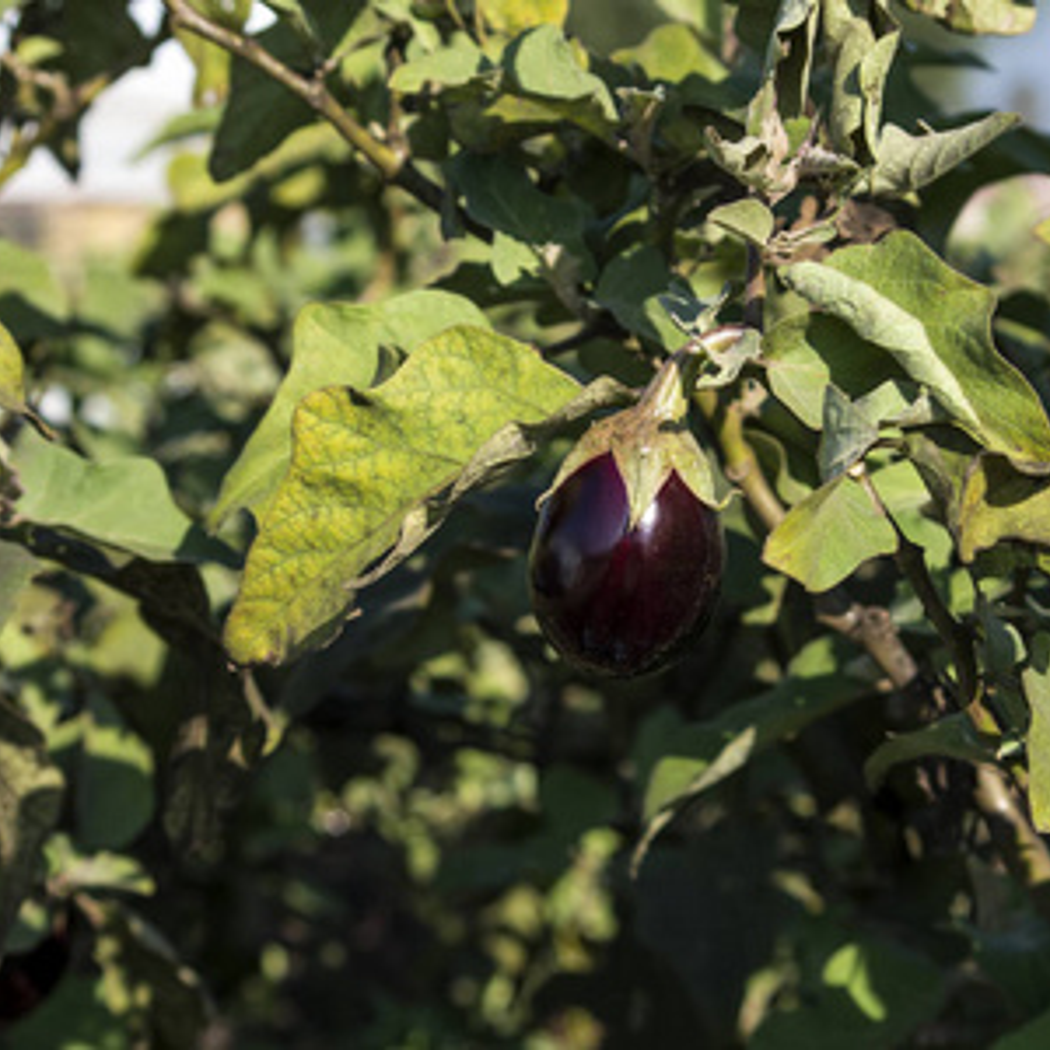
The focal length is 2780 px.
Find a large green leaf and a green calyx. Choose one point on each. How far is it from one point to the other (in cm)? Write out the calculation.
Large green leaf: pixel (376, 477), depth ≈ 110.5 cm
Green calyx: pixel (652, 442), depth ≈ 109.0 cm
Gap in the image plane ≈ 11.1 cm
Depth gap = 110.5 - 109.0 = 1.5 cm
Total distance = √(gap in the image plane² + depth gap²) = √(11.1² + 1.5²) = 11.2 cm
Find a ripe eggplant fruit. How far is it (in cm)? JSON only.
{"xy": [631, 540], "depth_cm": 110.1}
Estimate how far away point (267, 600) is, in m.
1.116
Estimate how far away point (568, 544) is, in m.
1.111
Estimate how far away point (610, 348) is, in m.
1.333
